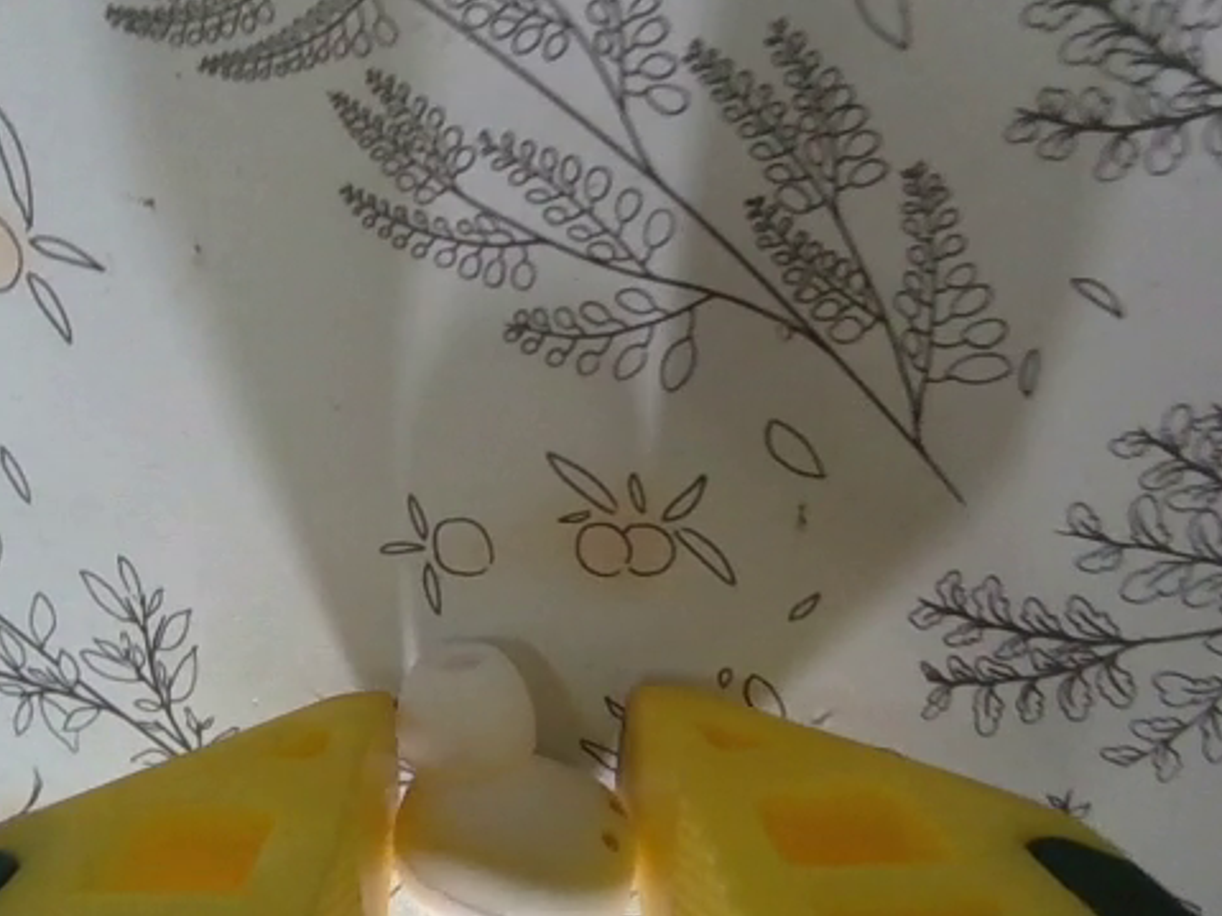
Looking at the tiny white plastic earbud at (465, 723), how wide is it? About 12 mm across.
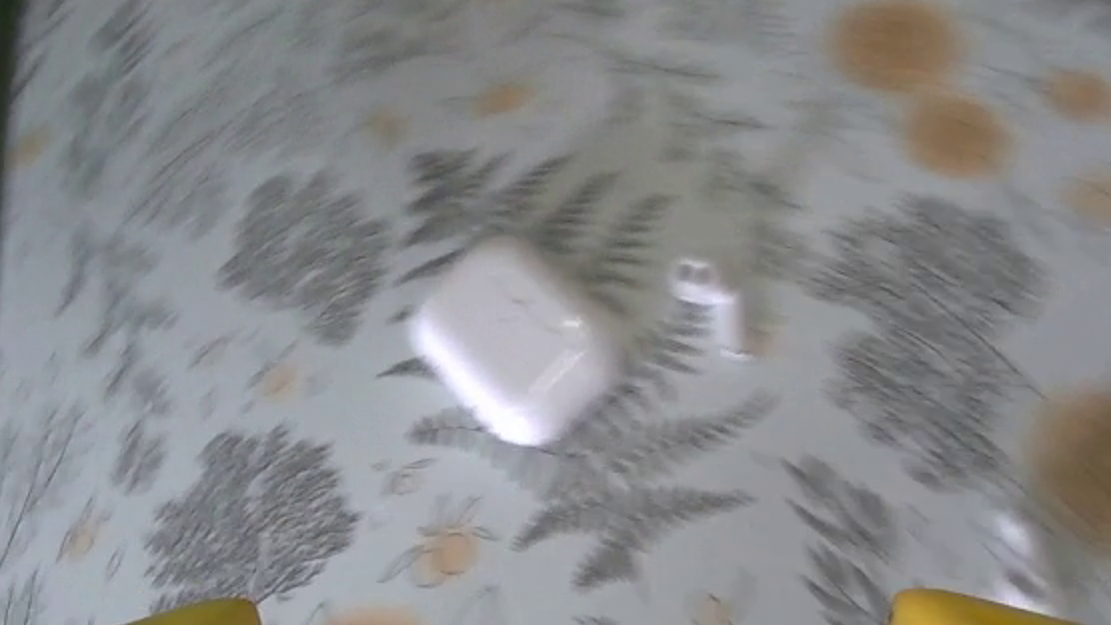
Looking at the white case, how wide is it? About 55 mm across.
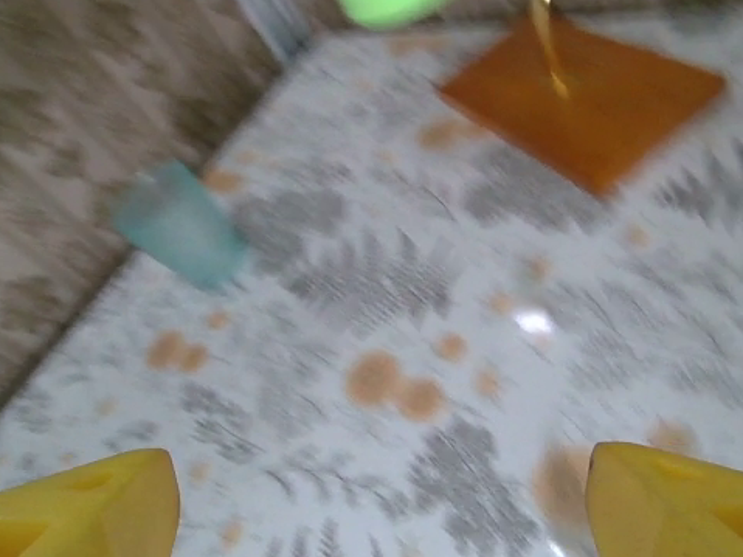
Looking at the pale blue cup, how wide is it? About 68 mm across.
